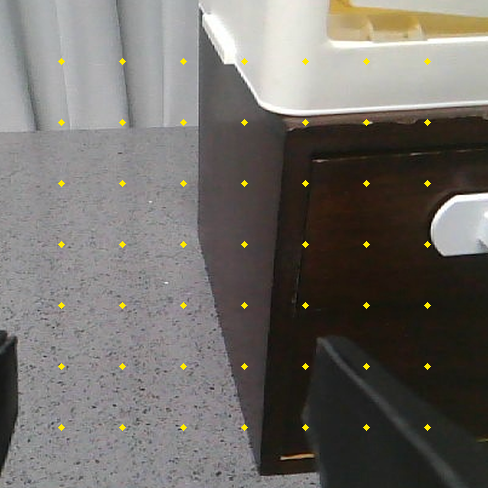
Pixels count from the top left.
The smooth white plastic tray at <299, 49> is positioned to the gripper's right.
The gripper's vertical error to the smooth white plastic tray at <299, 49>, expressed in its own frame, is 48 mm up.
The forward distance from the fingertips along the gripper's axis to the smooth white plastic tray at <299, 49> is 139 mm.
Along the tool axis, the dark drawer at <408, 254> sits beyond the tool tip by 143 mm.
